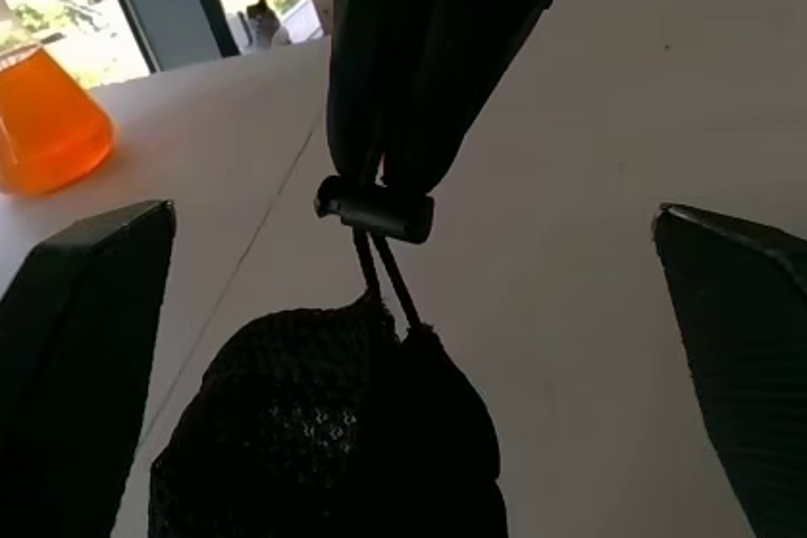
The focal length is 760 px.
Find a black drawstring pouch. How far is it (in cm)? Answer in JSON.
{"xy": [326, 492], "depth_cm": 8.8}
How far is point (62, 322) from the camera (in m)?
0.07
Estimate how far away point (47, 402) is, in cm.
6.3
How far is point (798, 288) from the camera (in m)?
0.07
